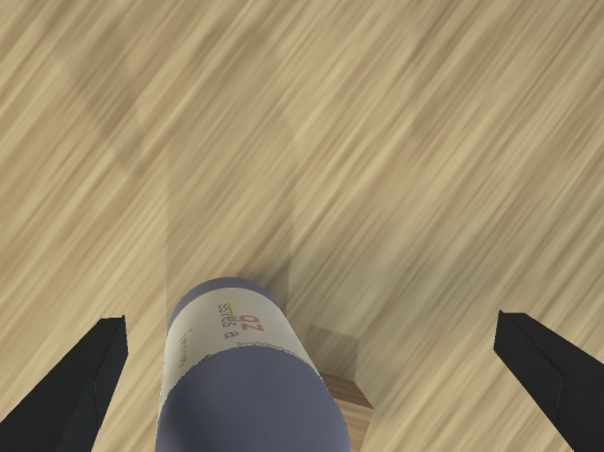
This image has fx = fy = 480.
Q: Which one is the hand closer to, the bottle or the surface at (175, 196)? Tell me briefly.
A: The bottle — that one's closer.
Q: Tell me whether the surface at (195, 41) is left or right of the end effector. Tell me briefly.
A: Left!
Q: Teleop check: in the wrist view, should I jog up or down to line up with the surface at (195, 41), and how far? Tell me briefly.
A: 7.7 cm up.
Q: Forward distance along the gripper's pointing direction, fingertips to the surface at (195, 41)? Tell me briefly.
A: About 7.3 cm along the axis.
